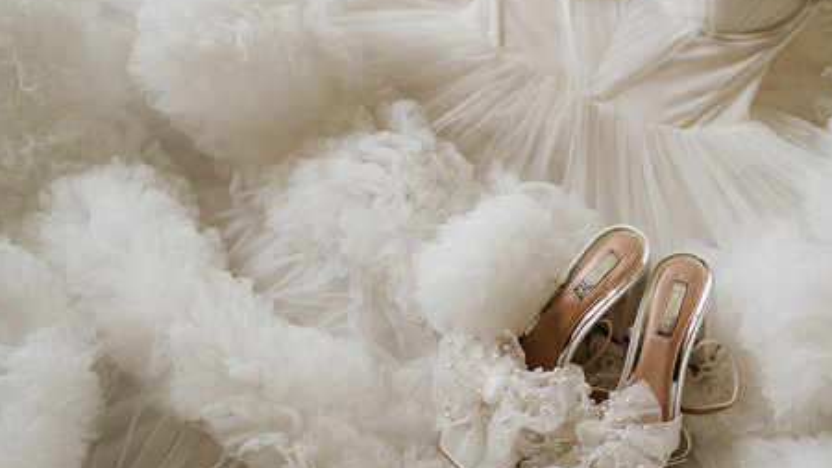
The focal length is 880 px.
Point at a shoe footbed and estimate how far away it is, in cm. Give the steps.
Location: (575, 306)
Edges: (527, 365), (631, 234)
Size in the image = √((631 - 527)² + (365 - 234)²) = 167 px
True size ≈ 14.6 cm
Distance from the camera = focal length × true size / size in the image = 880 × 14.6 / 167 = 76.9 cm
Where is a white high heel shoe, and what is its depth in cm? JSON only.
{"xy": [633, 406], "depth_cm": 70.5}
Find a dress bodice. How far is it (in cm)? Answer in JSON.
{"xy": [659, 8], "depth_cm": 85.0}
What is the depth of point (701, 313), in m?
0.740
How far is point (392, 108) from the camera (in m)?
0.863
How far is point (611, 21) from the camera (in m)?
0.861
